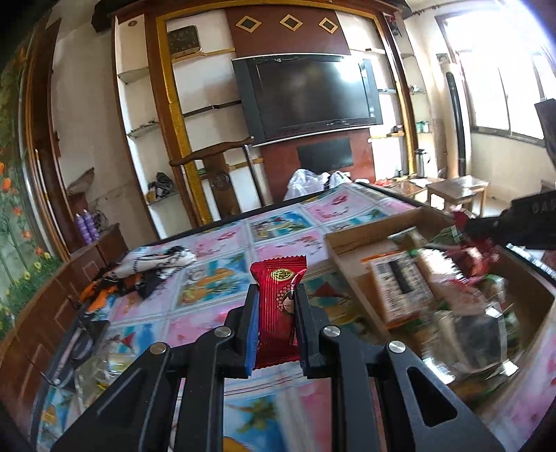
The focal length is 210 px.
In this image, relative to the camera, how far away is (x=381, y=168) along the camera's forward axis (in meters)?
1.943

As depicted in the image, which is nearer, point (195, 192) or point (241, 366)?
point (241, 366)

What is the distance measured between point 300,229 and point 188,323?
0.292 meters

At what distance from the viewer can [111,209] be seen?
134.1 cm

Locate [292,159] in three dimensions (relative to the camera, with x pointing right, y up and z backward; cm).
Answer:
(11.9, 59.0, -161.2)

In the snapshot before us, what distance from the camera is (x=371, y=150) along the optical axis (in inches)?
71.44

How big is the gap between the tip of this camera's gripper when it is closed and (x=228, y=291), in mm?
201

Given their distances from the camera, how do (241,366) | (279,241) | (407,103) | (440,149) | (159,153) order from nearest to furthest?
(241,366) → (279,241) → (159,153) → (407,103) → (440,149)

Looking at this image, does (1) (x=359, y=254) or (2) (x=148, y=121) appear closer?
(1) (x=359, y=254)

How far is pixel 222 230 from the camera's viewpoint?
551mm

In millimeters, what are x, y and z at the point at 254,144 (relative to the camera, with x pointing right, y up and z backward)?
(-156, 625, -1392)

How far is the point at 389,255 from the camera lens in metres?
0.260

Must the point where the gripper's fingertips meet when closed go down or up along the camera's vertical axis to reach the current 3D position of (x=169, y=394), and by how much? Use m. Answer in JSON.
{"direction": "down", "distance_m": 0.021}

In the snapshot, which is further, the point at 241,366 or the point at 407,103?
the point at 407,103

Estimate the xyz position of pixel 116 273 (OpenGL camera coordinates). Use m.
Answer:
(-0.337, -0.083, -0.353)

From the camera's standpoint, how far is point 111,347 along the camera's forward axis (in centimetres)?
22.1

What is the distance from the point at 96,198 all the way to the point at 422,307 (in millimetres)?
1980

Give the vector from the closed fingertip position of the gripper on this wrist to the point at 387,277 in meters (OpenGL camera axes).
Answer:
(0.129, -0.016, -0.090)

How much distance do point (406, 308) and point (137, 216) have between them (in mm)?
1779

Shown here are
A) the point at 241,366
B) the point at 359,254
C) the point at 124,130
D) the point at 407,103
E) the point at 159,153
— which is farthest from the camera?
the point at 407,103

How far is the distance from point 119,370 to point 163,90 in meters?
1.596

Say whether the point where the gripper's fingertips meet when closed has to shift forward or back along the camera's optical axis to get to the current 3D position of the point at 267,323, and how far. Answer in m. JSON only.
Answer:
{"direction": "back", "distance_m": 0.029}

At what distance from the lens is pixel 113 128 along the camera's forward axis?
112.7 centimetres

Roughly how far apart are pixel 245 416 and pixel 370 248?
284 millimetres

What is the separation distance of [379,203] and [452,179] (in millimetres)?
1598

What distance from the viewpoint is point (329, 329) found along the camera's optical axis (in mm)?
78

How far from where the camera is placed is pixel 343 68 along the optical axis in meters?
1.330
